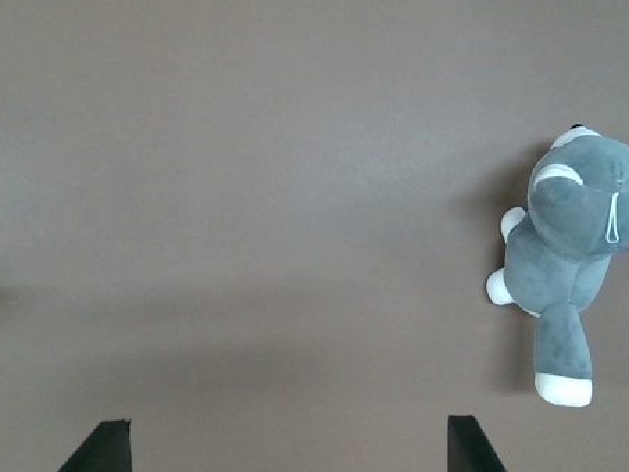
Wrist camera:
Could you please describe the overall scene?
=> A grey-and-white plush animal lies at the right side of a plain, greyish-brown surface, with its tail pointing towards the bottom of the photo. Two dark gripper fingers are visible at the bottom edge. The rest of the surface is empty apart from some soft shadows.
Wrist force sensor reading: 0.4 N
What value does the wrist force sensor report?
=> 0.4 N
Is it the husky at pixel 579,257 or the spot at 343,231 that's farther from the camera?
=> spot at 343,231
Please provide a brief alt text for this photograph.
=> Plush toy on a plain surface
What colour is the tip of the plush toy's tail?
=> The tip of the tail is white.
